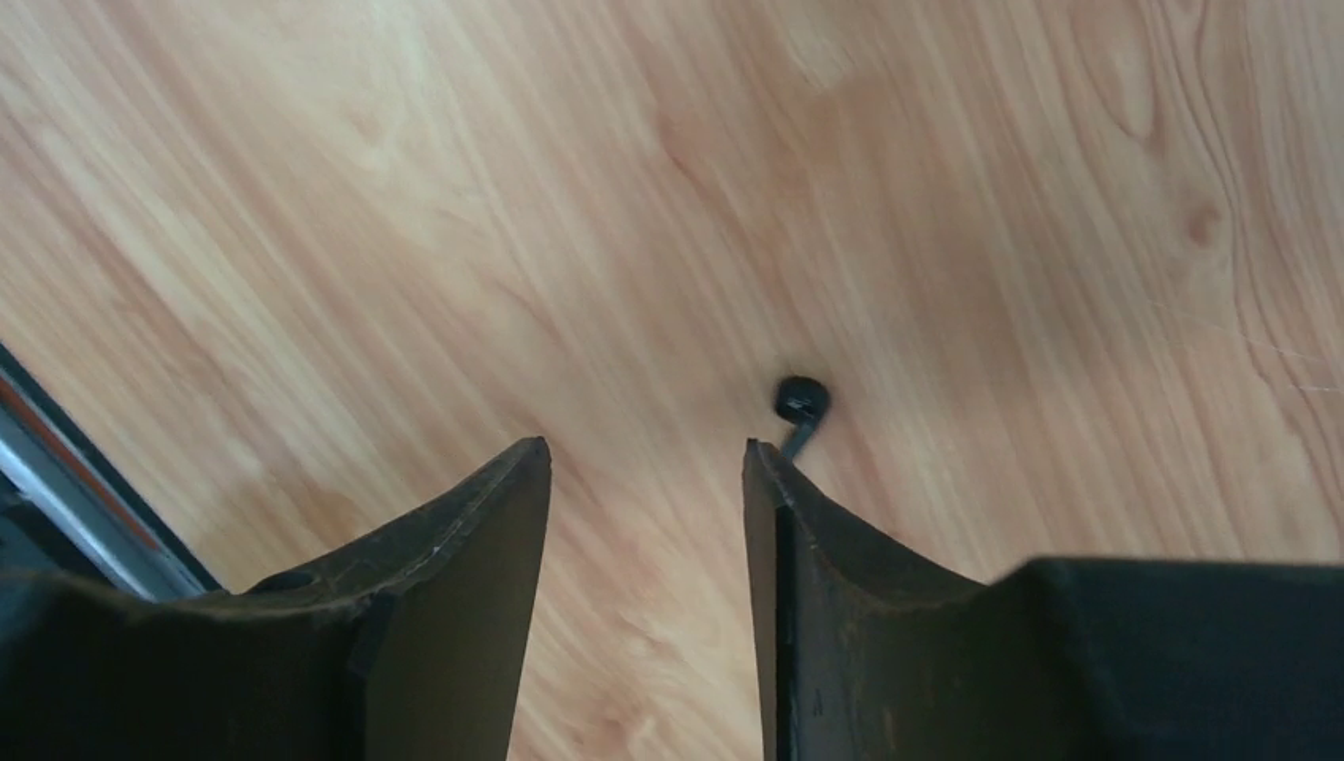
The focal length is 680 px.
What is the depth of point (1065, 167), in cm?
18.5
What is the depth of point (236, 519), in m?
0.267
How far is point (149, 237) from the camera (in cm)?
22.5
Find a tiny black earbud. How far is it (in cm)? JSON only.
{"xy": [799, 392], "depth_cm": 21.3}
